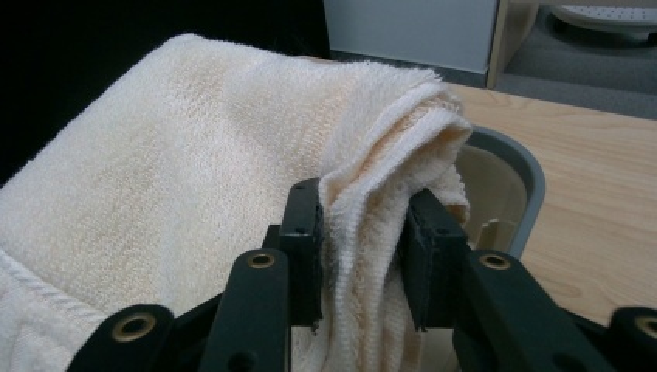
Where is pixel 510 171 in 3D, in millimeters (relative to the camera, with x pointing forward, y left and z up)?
(167, -91, 7)

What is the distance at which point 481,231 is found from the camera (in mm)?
198

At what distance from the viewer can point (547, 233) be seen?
0.224 m

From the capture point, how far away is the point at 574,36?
144.5cm

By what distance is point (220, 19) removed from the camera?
1.027 meters

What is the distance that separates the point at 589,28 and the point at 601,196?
5.105 ft

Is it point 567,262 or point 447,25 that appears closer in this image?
point 567,262

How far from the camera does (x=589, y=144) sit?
0.886 feet

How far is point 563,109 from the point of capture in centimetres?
30.4

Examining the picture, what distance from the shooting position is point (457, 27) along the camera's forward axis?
119.3 centimetres

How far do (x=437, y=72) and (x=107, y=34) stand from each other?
43.94 inches

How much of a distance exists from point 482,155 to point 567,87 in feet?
4.457

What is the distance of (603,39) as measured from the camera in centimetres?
138.6

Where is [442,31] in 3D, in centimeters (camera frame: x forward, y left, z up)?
(122.5, -41.8, 56.2)

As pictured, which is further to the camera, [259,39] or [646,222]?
[259,39]

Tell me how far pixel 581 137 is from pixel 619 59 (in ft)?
4.644

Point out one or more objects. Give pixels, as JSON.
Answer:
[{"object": "towel", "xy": [194, 140]}]

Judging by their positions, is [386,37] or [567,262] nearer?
[567,262]
